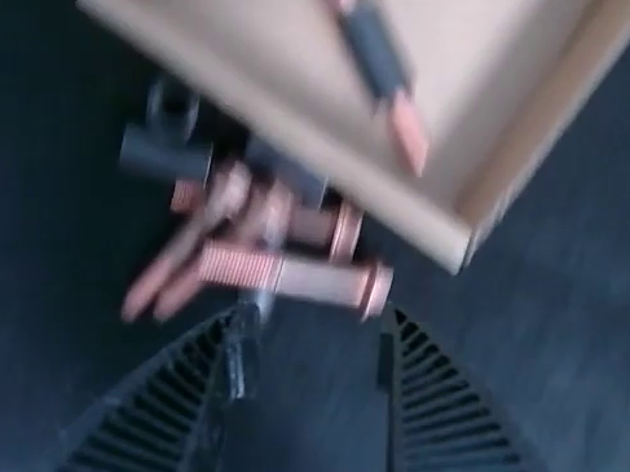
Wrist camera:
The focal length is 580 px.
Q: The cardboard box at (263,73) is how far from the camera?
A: It's 23 centimetres away.
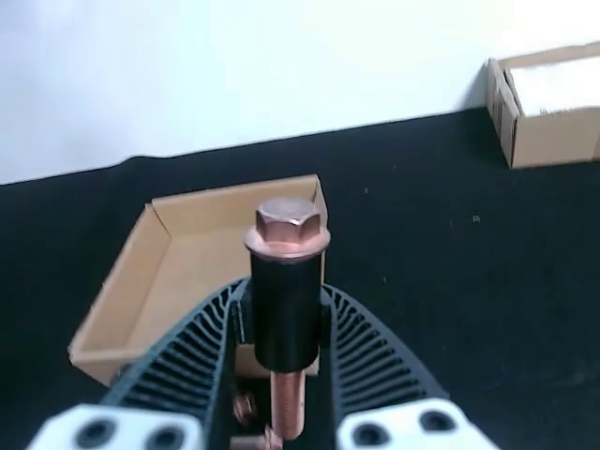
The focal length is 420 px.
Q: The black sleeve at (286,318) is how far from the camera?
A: It's 12 centimetres away.
